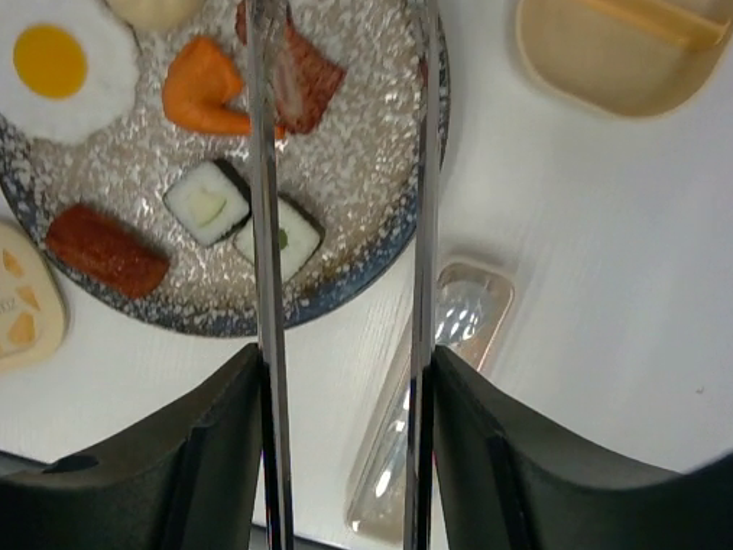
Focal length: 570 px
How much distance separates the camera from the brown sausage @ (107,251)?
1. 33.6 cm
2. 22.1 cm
1
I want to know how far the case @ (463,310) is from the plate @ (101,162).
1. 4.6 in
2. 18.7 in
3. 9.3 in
3
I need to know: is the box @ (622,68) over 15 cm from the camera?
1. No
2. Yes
2
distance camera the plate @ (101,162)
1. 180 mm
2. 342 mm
2
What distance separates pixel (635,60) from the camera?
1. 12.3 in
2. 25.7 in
1
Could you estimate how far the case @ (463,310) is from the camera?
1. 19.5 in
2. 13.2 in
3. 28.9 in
2
